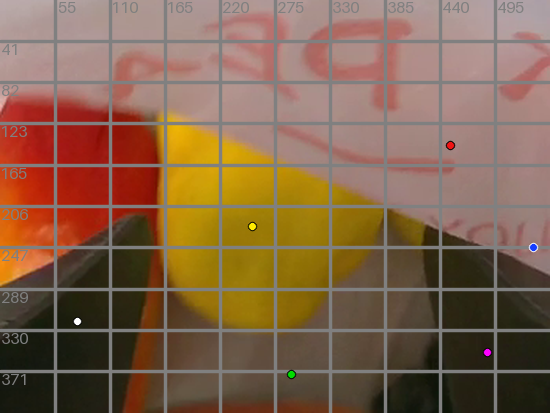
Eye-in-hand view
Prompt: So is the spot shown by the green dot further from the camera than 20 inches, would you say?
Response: No.

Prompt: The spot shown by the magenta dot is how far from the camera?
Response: 4.2 inches.

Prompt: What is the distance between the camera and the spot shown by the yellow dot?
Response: 7.1 inches.

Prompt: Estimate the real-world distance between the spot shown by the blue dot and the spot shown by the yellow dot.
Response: 4.1 inches.

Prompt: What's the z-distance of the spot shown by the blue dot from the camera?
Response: 8.5 inches.

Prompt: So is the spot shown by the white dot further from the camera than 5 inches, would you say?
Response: No.

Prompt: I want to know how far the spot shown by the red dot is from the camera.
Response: 8.8 inches.

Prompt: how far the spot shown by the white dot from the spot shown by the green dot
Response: 5.4 inches.

